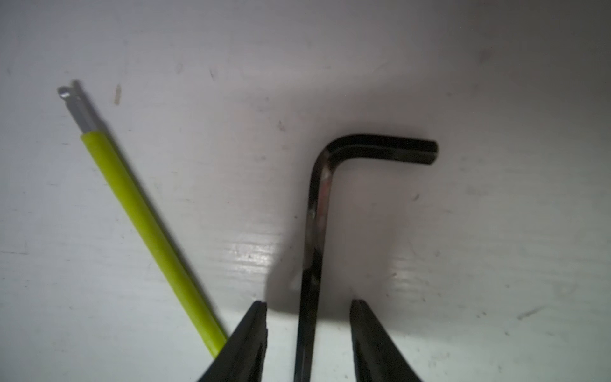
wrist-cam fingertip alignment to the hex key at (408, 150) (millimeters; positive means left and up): -36, 65
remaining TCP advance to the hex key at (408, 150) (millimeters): 12
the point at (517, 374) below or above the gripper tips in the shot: below
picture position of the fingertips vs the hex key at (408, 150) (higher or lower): lower
